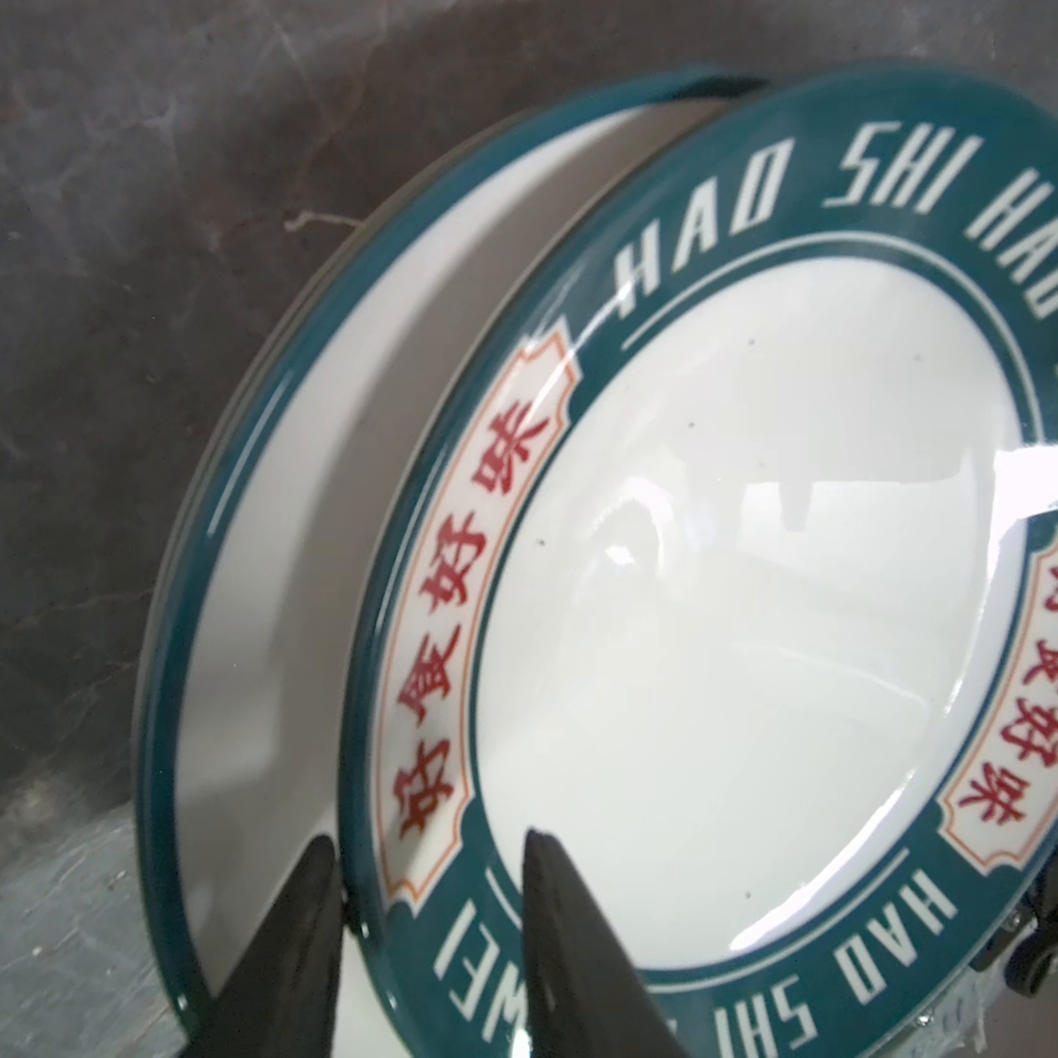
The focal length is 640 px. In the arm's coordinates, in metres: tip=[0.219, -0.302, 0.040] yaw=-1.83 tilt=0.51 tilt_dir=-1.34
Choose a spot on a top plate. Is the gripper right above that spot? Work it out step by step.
Top plate: pixel (746, 610)
Going straight down, the gripper lands at: (412, 838)
Error right in the picture ~ 0.081 m
Error up in the picture ~ 0.018 m
Picture right, in the arm's axes = (cos(yaw), sin(yaw)) = (cos(-1.83), sin(-1.83)) = (-0.256, -0.967)
Picture up, in the arm's axes = (-sin(yaw), cos(yaw)) = (0.967, -0.256)
Move = error right * picture right + error up * picture up = 0.081 * (-0.256, -0.967) + 0.018 * (0.967, -0.256) = (-0.003, -0.083) m
Target = tip + move = (0.219, -0.302) + (-0.003, -0.083) = (0.216, -0.385) m
Length of the move = sqrt((-0.003)**2 + (-0.083)**2) = 0.083 m
Lined up (within 0.02 m)? 0.083 >= 0.02, so no
